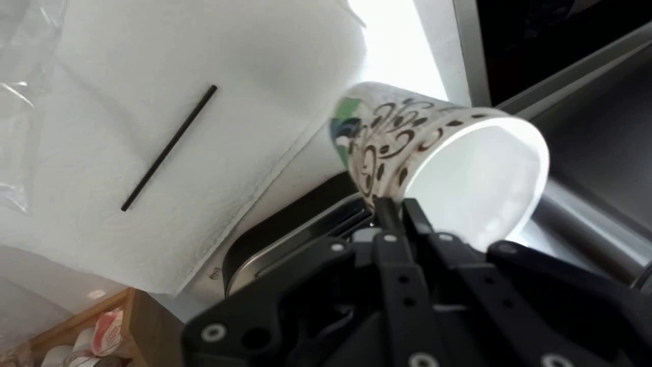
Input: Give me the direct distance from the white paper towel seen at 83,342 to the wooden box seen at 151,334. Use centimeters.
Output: around 5.9cm
